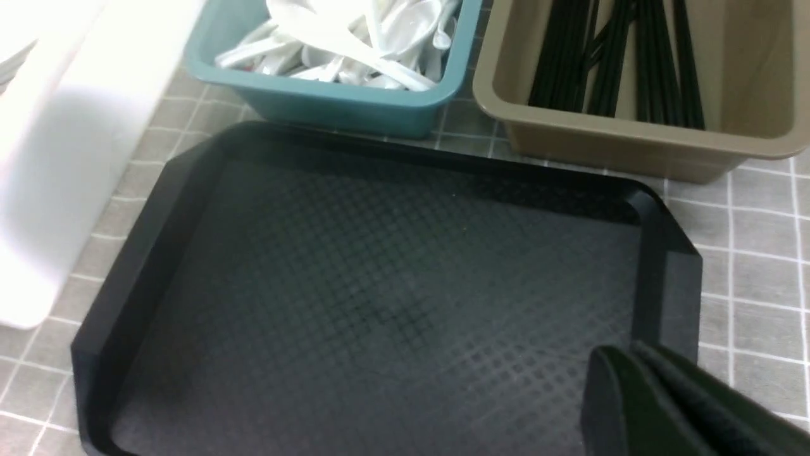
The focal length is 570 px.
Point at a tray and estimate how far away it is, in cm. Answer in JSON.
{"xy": [367, 293], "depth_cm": 45.3}
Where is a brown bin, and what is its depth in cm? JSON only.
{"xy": [749, 32], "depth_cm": 48.8}
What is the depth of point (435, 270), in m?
0.456
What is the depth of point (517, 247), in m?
0.459
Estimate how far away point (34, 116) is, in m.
0.388
